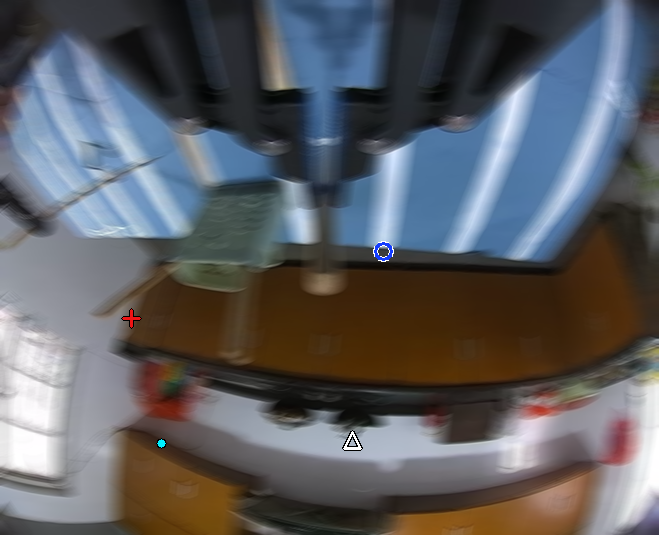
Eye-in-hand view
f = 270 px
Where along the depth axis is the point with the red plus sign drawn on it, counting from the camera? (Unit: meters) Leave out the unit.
1.618
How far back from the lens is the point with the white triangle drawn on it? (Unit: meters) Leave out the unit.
1.530
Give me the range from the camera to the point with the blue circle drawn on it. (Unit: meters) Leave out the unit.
1.498
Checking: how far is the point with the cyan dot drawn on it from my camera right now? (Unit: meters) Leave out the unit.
1.459
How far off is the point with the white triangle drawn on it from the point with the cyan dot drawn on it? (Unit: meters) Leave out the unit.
1.497
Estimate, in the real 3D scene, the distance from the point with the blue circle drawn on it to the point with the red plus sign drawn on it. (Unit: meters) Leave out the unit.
1.884
